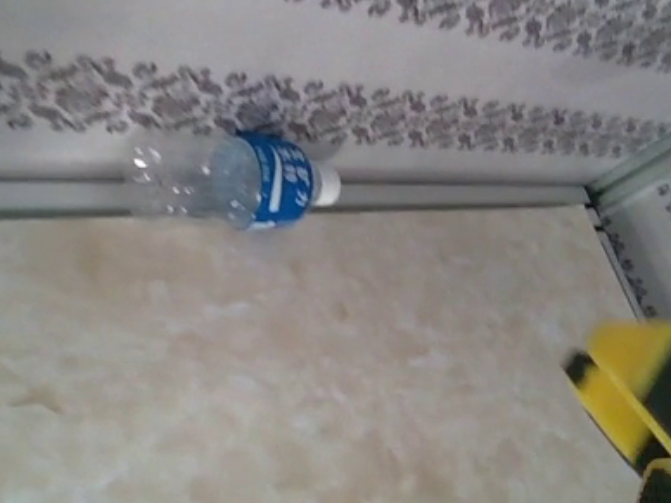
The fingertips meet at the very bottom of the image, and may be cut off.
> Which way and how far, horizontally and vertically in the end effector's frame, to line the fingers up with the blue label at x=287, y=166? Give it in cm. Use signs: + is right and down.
[-0.7, 8.8]
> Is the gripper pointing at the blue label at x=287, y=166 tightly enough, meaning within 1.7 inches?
no
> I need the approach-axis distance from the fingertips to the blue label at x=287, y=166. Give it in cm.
37.3
